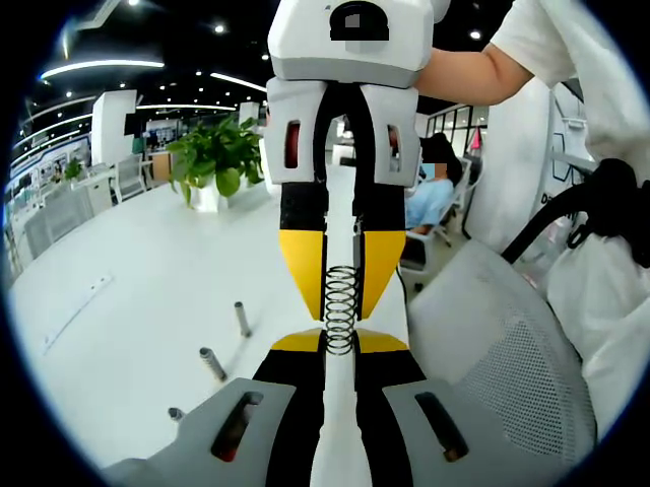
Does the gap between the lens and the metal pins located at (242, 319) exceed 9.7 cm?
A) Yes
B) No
A)
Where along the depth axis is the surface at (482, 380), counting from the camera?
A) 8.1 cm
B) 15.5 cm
B)
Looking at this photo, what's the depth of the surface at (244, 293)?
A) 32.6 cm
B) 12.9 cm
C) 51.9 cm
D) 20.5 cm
A)
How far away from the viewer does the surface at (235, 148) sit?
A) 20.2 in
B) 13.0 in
A)
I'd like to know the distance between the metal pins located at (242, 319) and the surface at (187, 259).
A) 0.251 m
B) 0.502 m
A)
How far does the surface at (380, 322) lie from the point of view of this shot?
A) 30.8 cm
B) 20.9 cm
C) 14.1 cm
A)
